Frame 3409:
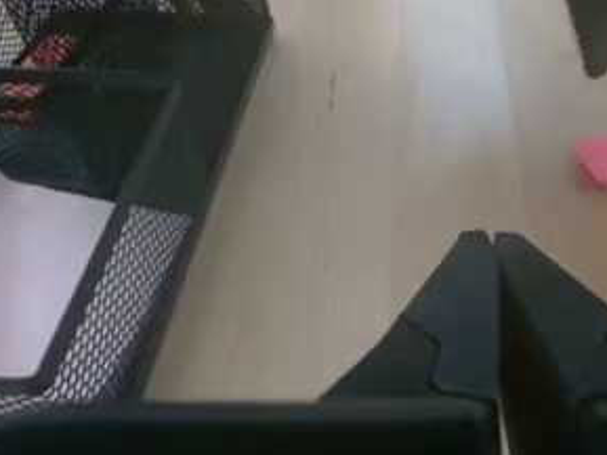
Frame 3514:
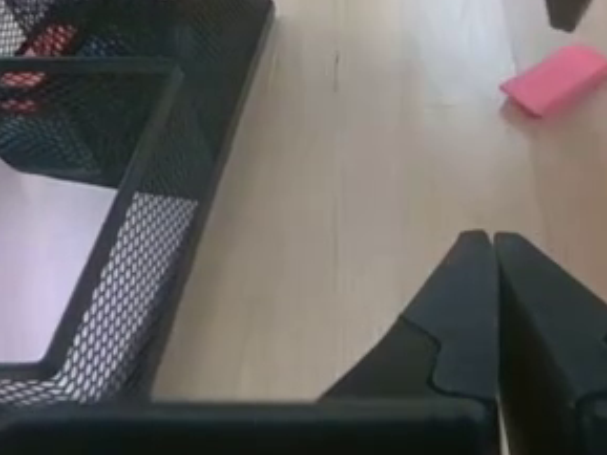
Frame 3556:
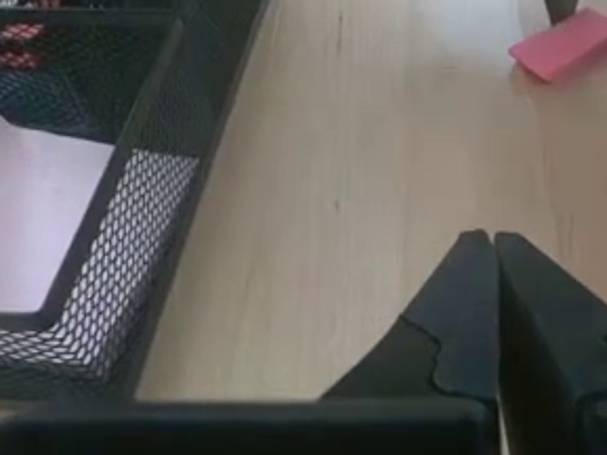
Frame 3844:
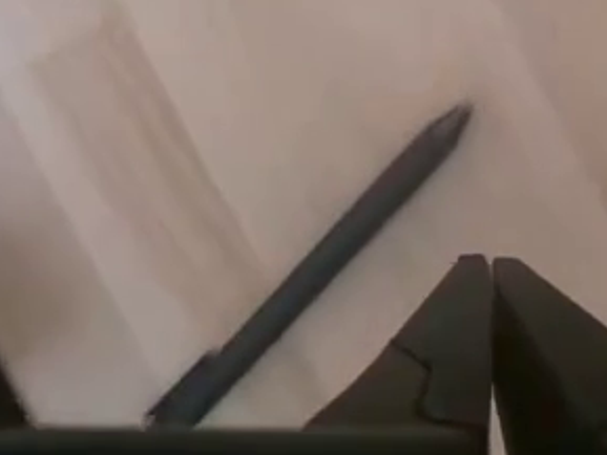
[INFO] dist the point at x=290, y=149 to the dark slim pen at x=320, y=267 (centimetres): 3.3
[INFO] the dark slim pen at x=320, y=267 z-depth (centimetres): 19.0
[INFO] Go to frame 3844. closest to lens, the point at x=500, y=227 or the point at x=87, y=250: point at x=500, y=227
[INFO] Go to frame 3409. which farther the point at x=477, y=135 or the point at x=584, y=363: point at x=477, y=135
